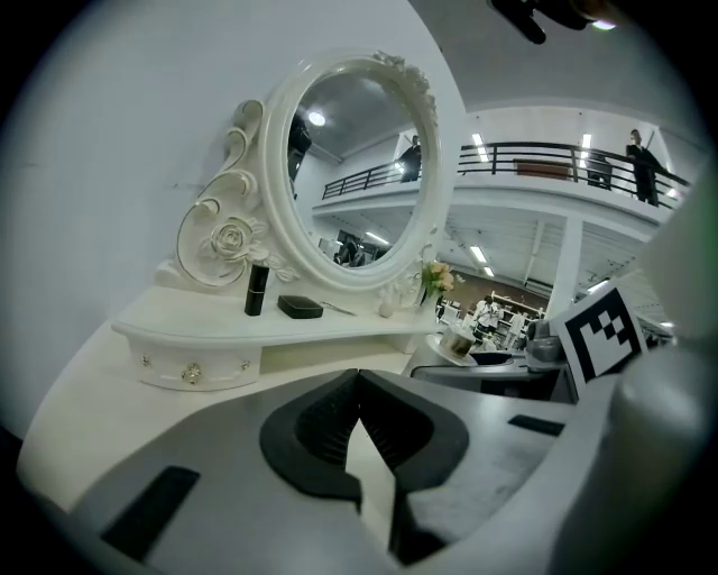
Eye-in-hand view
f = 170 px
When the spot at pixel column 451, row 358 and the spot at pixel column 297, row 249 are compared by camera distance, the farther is the spot at pixel column 297, row 249.
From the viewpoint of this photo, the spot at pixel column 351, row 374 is 0.098 m away.
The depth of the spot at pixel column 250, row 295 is 0.214 m.
